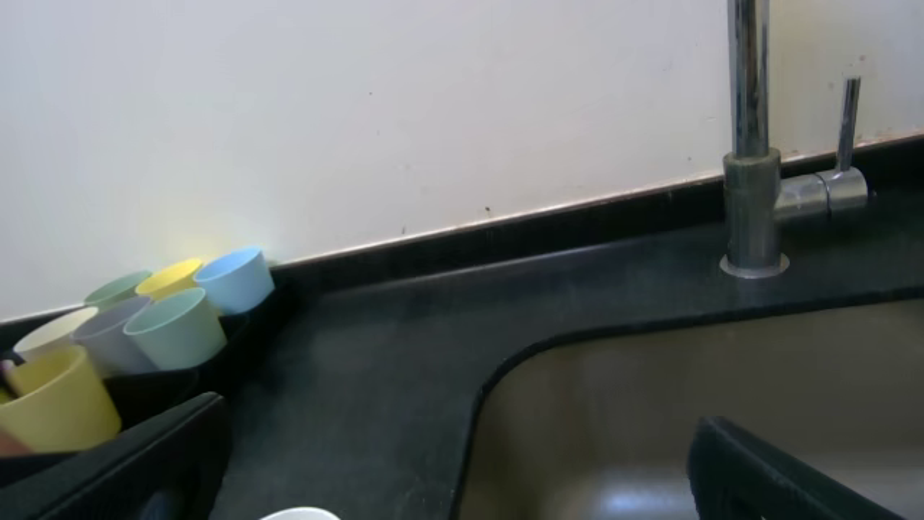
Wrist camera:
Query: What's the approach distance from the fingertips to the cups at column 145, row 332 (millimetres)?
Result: around 263 millimetres
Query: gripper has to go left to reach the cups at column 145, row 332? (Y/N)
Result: Y
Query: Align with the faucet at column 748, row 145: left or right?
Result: right
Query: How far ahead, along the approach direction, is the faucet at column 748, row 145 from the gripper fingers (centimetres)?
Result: around 28.2 centimetres
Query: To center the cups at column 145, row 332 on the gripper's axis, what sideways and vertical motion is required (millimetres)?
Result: left 285 millimetres, down 174 millimetres
